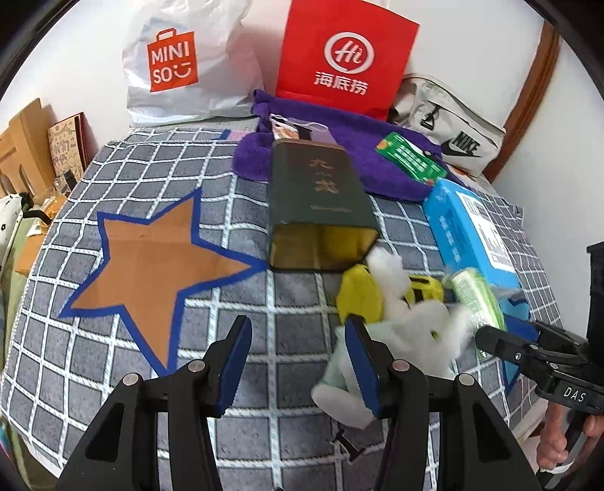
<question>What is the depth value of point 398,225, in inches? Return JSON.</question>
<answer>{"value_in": 10.2}</answer>
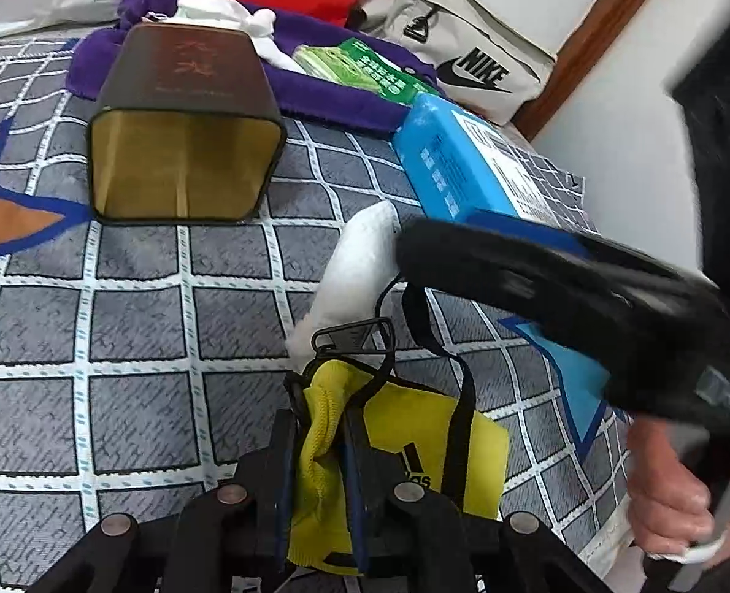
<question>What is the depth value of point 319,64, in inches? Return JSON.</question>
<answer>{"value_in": 11.4}</answer>
